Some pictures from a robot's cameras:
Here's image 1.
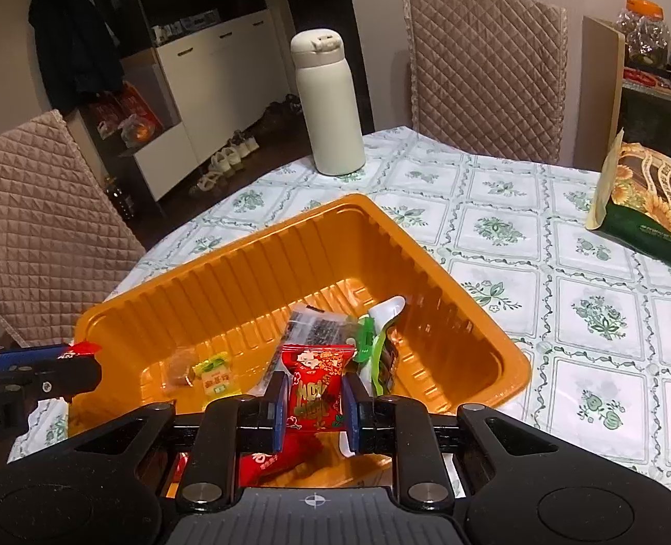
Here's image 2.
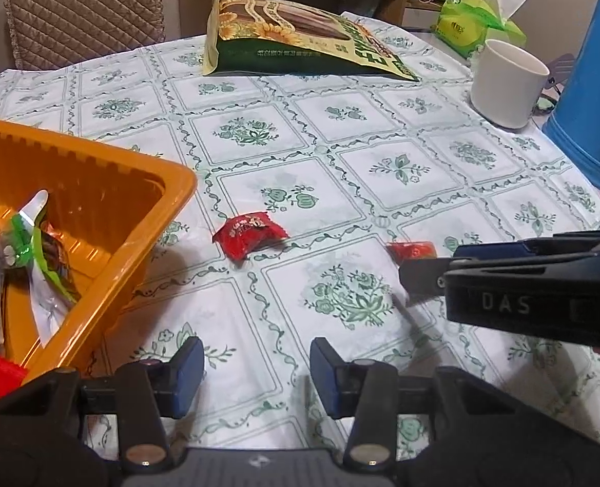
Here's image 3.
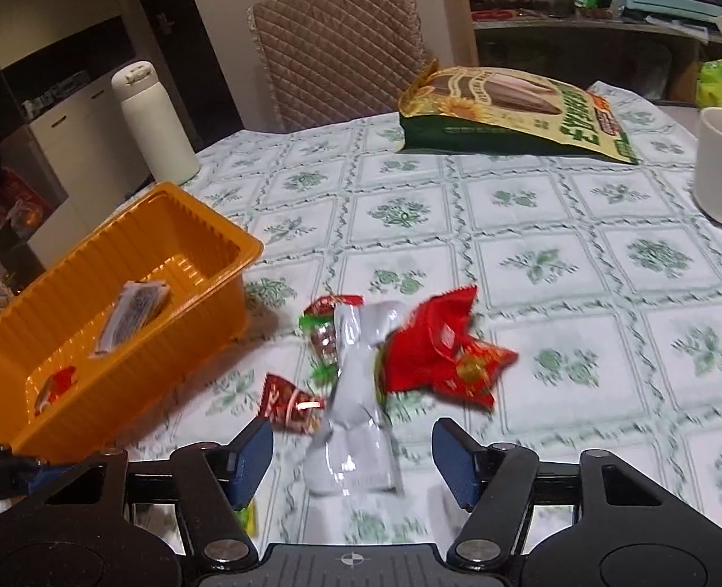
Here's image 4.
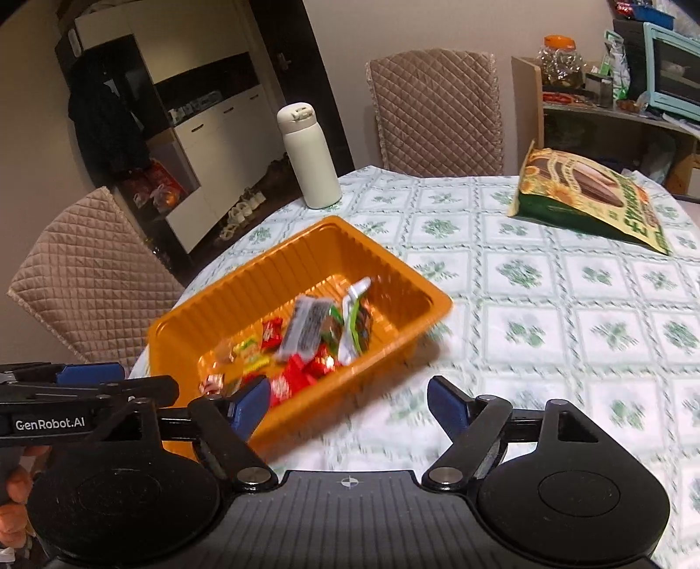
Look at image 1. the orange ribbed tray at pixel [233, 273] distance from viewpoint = 12.0 inches
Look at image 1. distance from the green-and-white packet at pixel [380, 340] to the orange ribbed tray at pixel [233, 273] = 5.2 inches
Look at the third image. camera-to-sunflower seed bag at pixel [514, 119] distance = 15.3 inches
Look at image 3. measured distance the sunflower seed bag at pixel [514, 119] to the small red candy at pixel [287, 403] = 13.6 inches
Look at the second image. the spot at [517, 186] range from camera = 12.4 inches
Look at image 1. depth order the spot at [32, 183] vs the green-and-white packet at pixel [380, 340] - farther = the spot at [32, 183]
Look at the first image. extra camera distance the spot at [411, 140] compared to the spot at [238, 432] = 18.5 inches
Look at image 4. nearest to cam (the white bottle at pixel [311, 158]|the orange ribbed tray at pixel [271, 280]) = the orange ribbed tray
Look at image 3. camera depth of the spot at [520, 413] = 8.2 inches
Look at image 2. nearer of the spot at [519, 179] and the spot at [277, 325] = the spot at [277, 325]
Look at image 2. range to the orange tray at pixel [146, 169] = 7.0 inches
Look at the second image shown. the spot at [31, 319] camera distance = 7.1 inches
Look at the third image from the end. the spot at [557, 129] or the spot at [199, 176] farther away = the spot at [557, 129]
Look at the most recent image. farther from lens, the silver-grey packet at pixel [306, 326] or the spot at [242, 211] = the spot at [242, 211]
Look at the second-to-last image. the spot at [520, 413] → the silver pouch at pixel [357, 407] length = 3.4 inches
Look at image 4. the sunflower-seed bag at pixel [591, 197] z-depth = 13.5 inches
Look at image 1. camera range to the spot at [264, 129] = 100.6 inches
